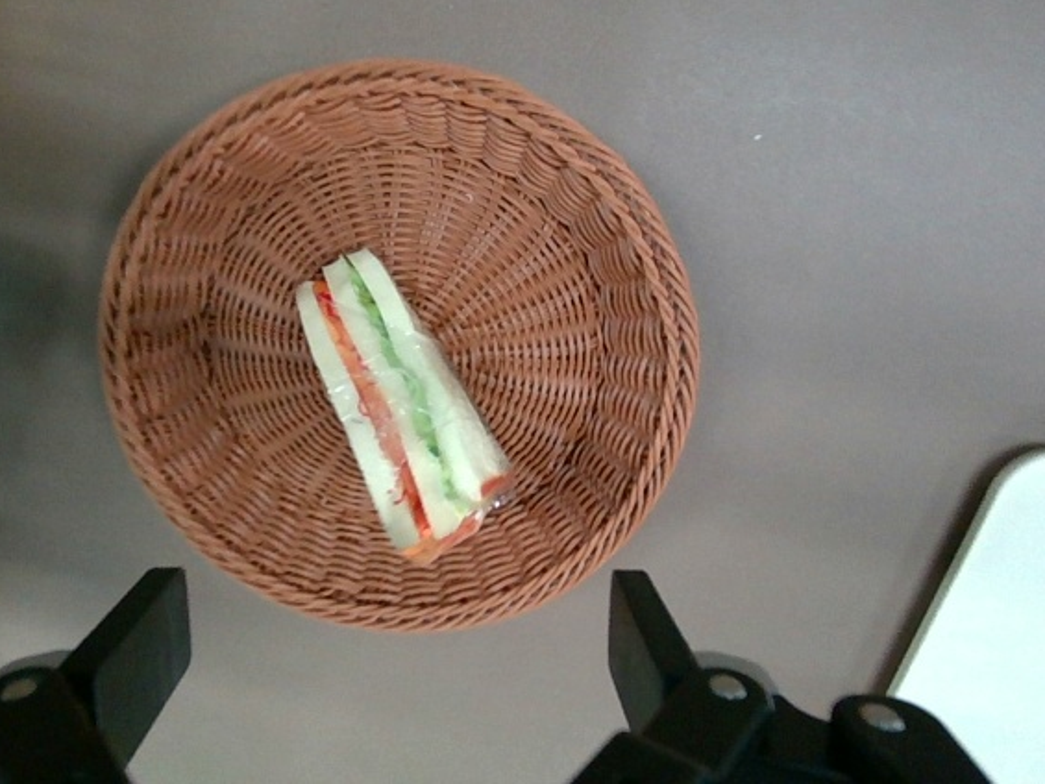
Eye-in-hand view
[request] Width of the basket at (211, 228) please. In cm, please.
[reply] 29.0 centimeters
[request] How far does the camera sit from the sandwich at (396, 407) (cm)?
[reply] 31.3 centimeters
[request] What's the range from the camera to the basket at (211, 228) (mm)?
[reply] 365 millimeters
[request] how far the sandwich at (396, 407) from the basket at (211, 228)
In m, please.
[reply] 0.142 meters
